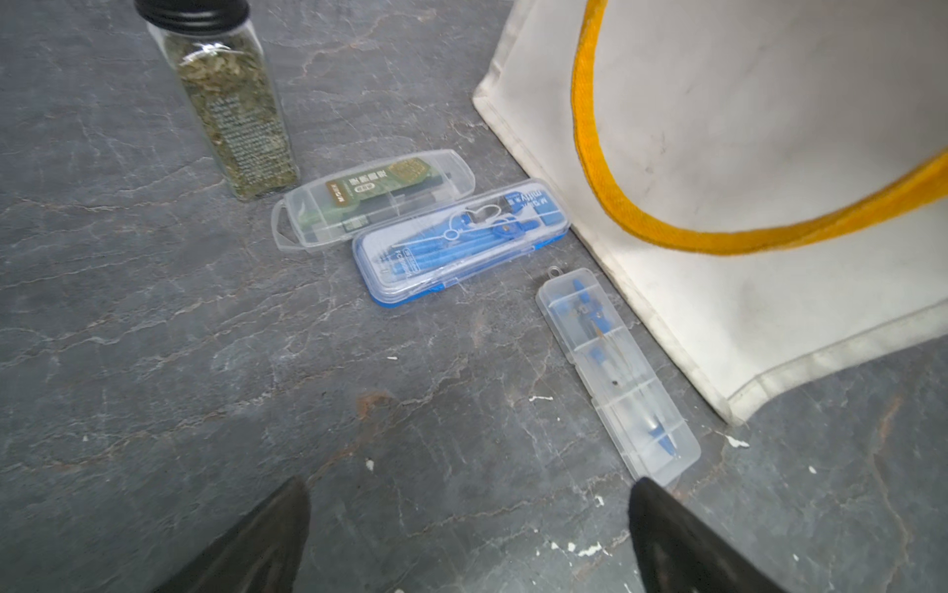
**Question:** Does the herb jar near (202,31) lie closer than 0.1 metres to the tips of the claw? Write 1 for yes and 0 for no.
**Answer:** 0

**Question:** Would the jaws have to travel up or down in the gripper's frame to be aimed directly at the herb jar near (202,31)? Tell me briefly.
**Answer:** It's up.

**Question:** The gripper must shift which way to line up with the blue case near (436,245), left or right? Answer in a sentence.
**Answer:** Aligning the TCP with the blue case near (436,245) requires a shift to the left.

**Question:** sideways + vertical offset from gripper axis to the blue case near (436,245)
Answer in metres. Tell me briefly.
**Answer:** You'd move 0.02 metres left and 0.02 metres up.

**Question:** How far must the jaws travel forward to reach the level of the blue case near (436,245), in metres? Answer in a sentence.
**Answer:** The gripper's remaining advance to be level with the blue case near (436,245) is 0.14 metres.

